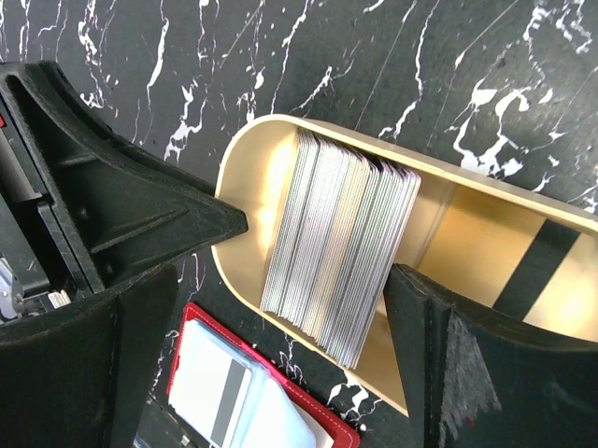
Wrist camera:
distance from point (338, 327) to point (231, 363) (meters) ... 0.138
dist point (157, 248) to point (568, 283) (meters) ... 0.188
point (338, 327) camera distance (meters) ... 0.154
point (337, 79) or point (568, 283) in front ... point (568, 283)
